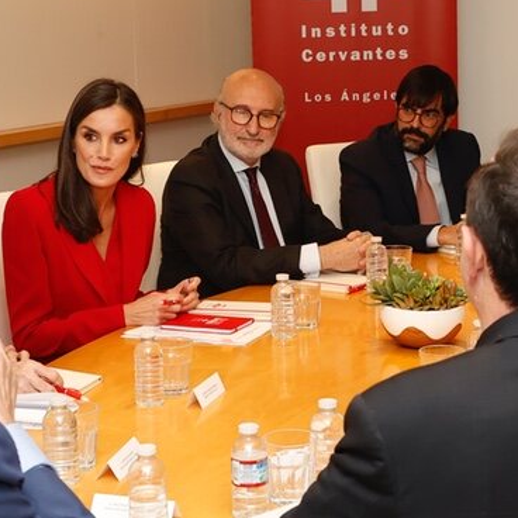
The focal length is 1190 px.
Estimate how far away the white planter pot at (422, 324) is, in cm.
297.3
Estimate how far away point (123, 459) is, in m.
2.160
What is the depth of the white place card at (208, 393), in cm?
261.4
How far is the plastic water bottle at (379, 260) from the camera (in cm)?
380.9
